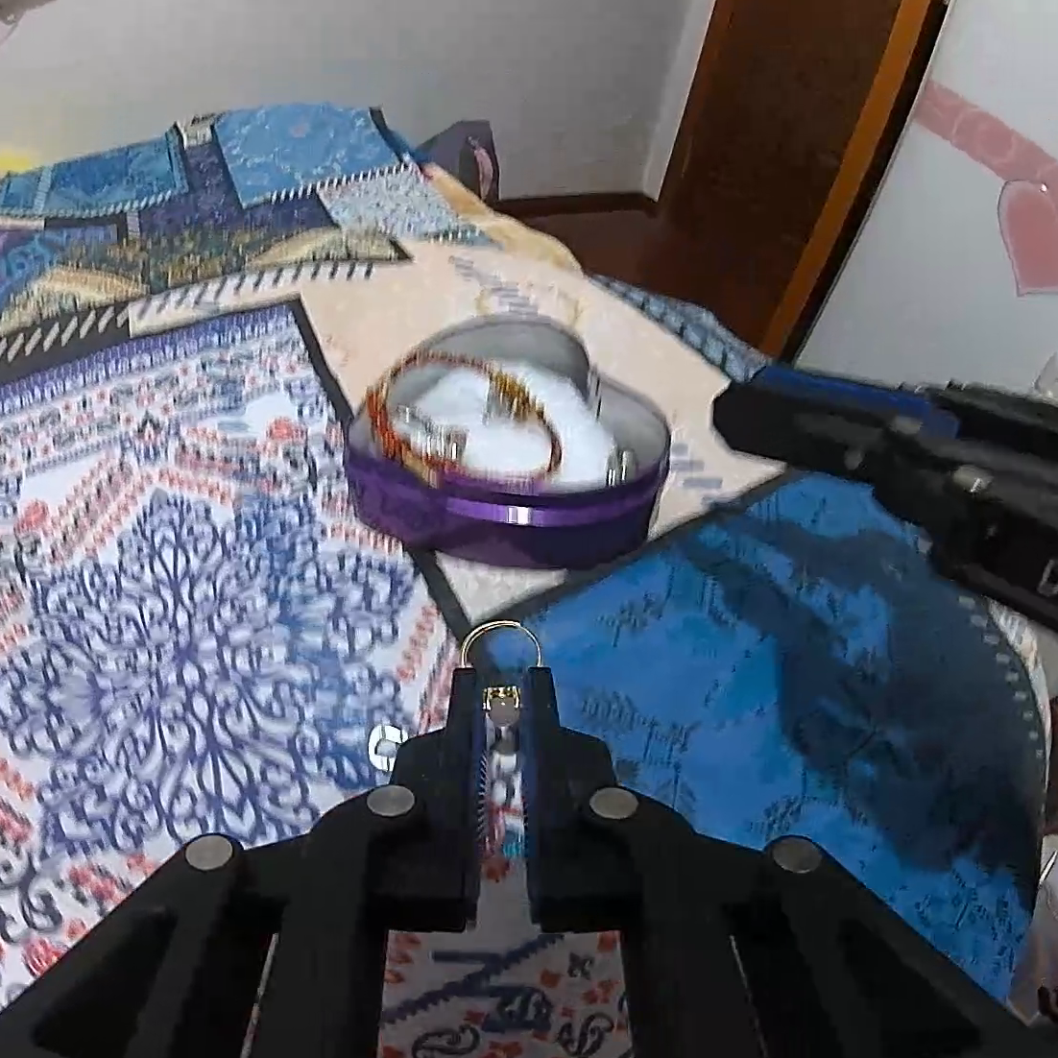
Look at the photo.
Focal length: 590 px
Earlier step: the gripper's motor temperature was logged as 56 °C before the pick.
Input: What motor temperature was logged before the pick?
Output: 56 °C
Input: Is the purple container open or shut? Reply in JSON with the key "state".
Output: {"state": "open"}
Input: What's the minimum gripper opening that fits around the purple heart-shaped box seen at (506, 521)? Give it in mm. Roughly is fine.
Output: about 94 mm
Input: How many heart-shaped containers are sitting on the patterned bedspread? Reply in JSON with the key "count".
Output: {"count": 1}
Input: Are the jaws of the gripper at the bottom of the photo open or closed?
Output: The gripper is nearly closed, with its jaws holding a small gold ring-like item.
